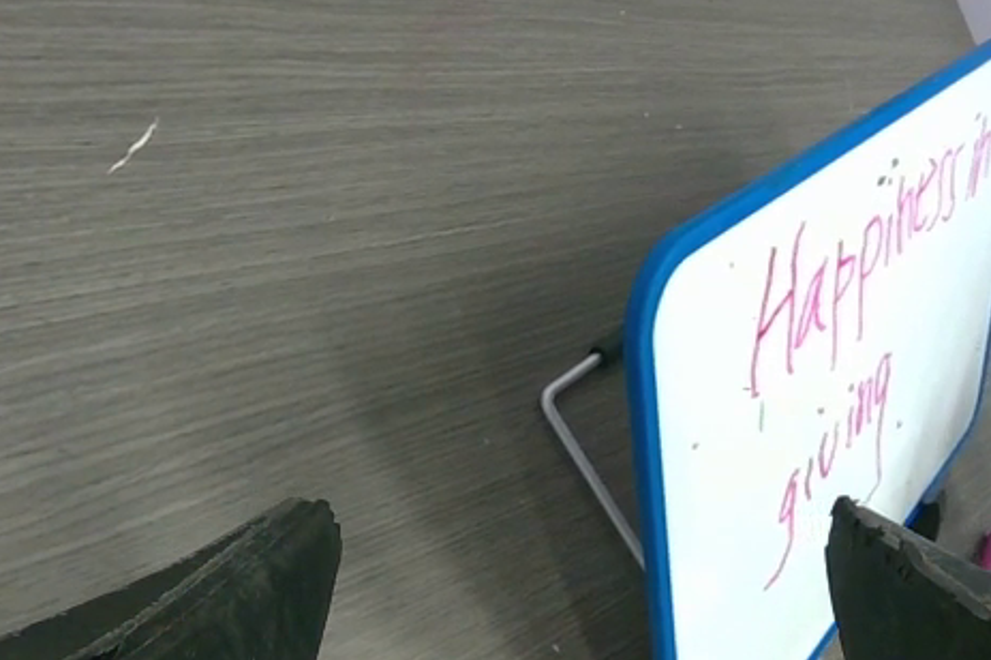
Is the whiteboard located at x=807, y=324 to the gripper's left or to its right? Format: JSON
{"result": "right"}

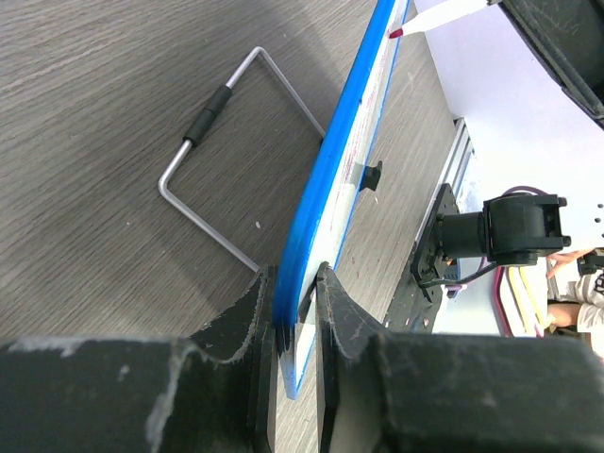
Is the marker to the gripper's left or to its right? Format: JSON
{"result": "right"}

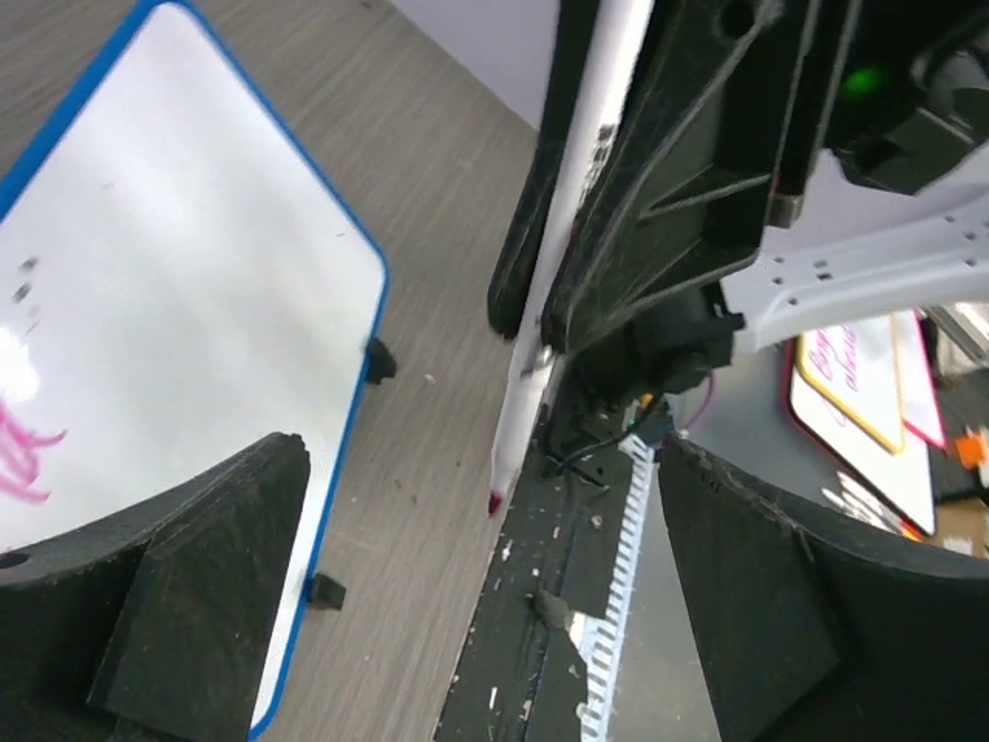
Is the marker located at x=533, y=364 to the gripper's left or to its right? Format: JSON
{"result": "right"}

